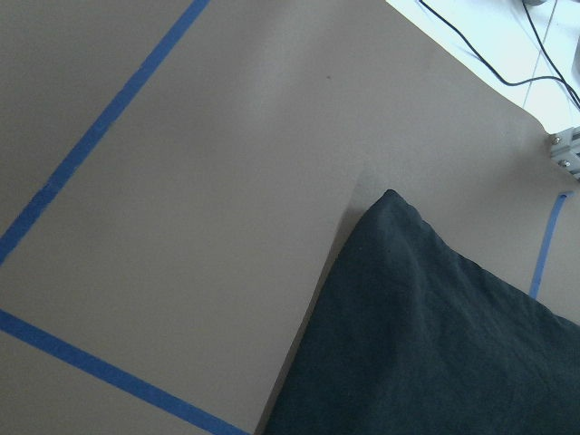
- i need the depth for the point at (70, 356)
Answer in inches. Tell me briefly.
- Seen from the camera, the point at (70, 356) lies at a depth of 10.0 inches.
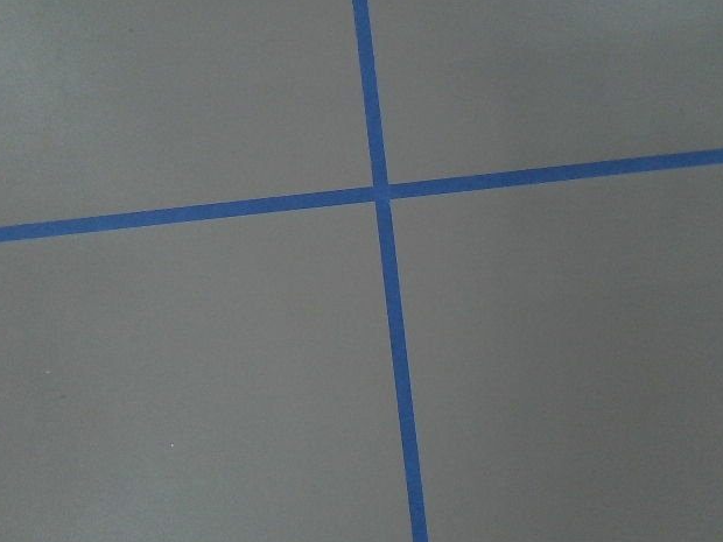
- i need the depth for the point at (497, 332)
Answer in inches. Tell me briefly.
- Seen from the camera, the point at (497, 332) lies at a depth of 13.9 inches.
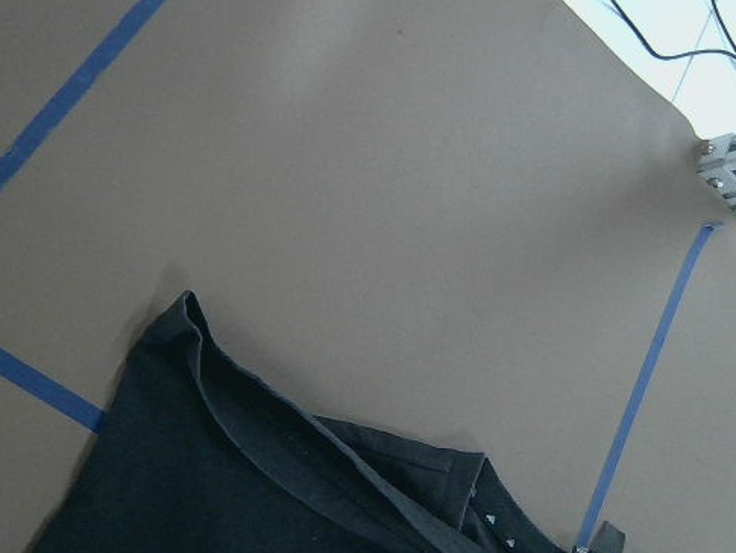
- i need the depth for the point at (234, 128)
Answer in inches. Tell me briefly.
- Seen from the camera, the point at (234, 128) lies at a depth of 15.0 inches.
